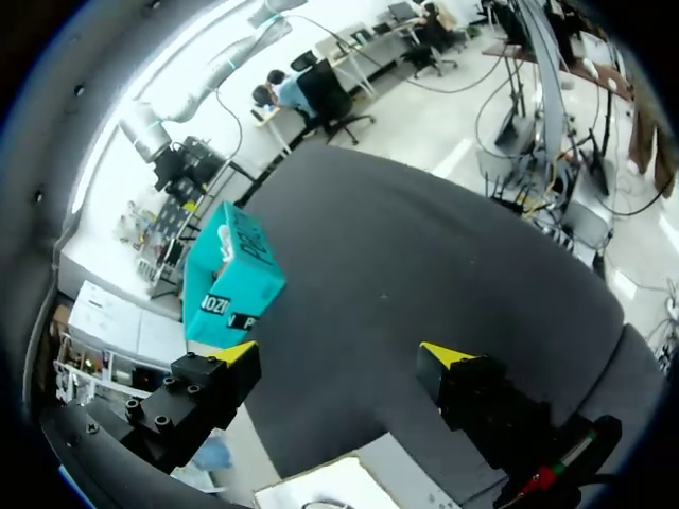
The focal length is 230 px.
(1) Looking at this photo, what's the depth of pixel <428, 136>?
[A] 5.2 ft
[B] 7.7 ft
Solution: A
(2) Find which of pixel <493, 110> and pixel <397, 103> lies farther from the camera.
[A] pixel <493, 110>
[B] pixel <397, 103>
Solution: B
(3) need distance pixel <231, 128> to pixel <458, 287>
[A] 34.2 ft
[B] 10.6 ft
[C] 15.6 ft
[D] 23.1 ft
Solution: B
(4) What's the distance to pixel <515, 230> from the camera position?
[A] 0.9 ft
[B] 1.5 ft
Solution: A
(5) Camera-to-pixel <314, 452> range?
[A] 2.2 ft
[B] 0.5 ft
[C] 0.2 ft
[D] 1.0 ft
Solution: D
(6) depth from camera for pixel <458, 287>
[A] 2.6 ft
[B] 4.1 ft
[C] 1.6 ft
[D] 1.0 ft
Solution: D
